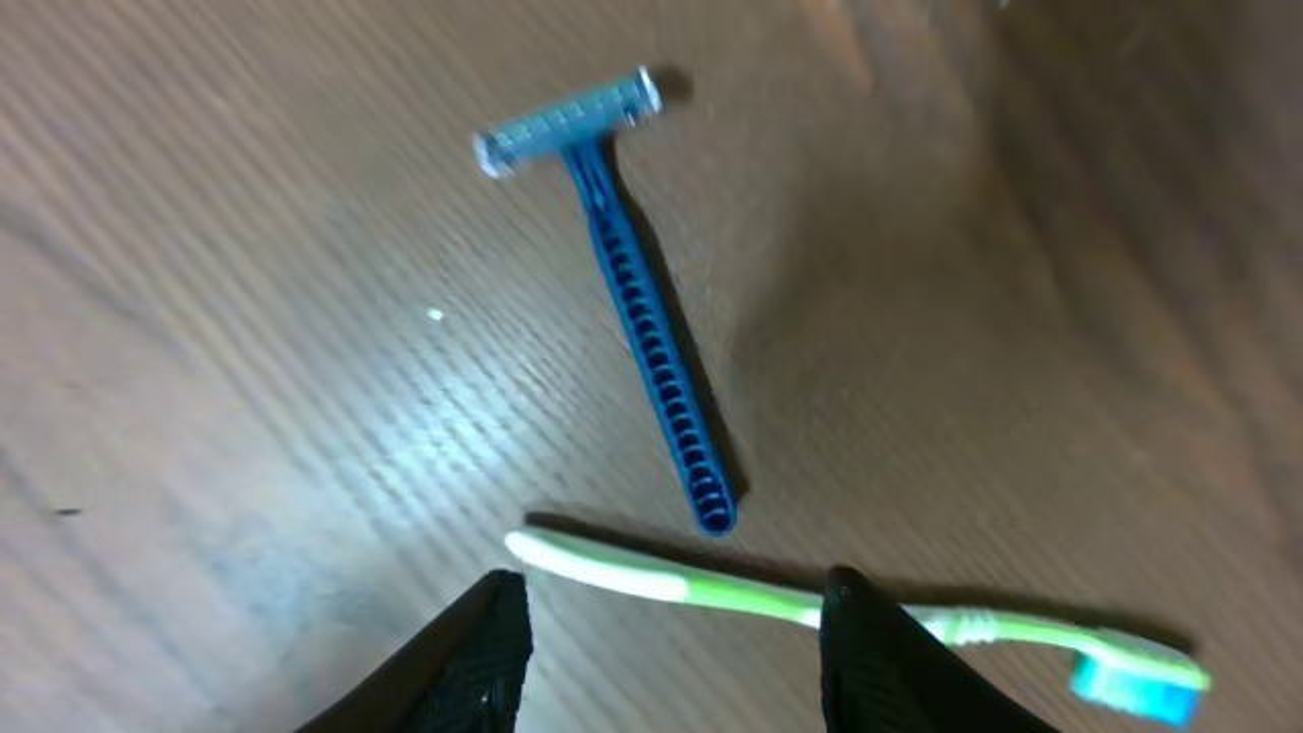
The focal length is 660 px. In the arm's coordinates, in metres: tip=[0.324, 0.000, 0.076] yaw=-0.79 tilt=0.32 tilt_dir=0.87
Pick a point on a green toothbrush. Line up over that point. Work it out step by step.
Green toothbrush: at (1137, 674)
Spot straight below the gripper: (662, 449)
Gap right in the image ≈ 0.125 m
Gap up in the image ≈ -0.057 m
Image right, in the arm's axes = (cos(yaw), sin(yaw)) = (cos(-0.79), sin(-0.79)) = (0.704, -0.710)
Image up, in the arm's axes = (-sin(yaw), cos(yaw)) = (0.710, 0.704)
Move = gap right × image right + gap up × image up = 0.125 × (0.704, -0.710) + (-0.057) × (0.710, 0.704) = (0.048, -0.129) m
New position = tip + move = (0.324, 0.000) + (0.048, -0.129) = (0.372, -0.129) m
Length of the move = √(0.048² + (-0.129)²) = 0.138 m
Lined up already (within 0.02 m)? 0.138 ≥ 0.02, so no
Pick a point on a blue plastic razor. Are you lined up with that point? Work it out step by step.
Blue plastic razor: at (567, 129)
Spot straight below the gripper: (662, 449)
Gap right in the image ≈ -0.023 m
Gap up in the image ≈ 0.081 m
Image right, in the arm's axes = (cos(yaw), sin(yaw)) = (cos(-0.79), sin(-0.79)) = (0.704, -0.710)
Image up, in the arm's axes = (-sin(yaw), cos(yaw)) = (0.710, 0.704)
Move = gap right × image right + gap up × image up = -0.023 × (0.704, -0.710) + 0.081 × (0.710, 0.704) = (0.041, 0.073) m
New position = tip + move = (0.324, 0.000) + (0.041, 0.073) = (0.365, 0.073) m
Length of the move = √(0.041² + 0.073²) = 0.084 m
Lined up (within 0.02 m)? 0.084 ≥ 0.02, so no
